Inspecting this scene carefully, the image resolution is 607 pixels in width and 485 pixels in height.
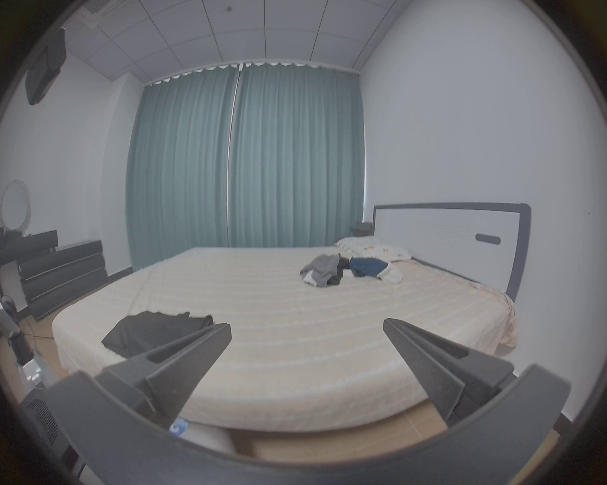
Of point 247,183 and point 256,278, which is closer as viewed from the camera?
point 256,278

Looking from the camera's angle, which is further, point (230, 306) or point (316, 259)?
point (316, 259)

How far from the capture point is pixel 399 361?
31.5 centimetres

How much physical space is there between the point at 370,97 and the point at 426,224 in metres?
1.793

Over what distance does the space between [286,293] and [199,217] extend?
1.671 meters

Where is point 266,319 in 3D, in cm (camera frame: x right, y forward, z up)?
(-12.1, 50.8, -25.3)

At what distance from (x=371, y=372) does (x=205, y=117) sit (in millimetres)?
2641

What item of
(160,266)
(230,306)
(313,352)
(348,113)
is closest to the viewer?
(313,352)

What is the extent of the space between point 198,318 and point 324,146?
81.55 inches

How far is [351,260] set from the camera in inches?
36.63

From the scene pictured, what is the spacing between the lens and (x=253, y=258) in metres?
1.228

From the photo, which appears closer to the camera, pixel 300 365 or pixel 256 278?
pixel 300 365

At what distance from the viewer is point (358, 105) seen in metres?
1.771

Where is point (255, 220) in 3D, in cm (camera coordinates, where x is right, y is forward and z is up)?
(-55.8, 187.6, 26.7)

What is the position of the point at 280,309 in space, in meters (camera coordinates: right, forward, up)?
(-0.083, 0.566, -0.242)

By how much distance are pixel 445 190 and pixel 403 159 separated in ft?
1.815

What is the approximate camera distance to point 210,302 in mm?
573

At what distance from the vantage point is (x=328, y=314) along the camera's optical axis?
1.772 feet

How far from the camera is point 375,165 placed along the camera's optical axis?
1.684 meters

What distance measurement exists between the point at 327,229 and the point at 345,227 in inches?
9.71

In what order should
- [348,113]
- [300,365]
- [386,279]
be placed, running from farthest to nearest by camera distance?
[348,113] → [386,279] → [300,365]

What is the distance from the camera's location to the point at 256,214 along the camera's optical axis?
186.7cm

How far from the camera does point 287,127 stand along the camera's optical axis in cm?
172.7
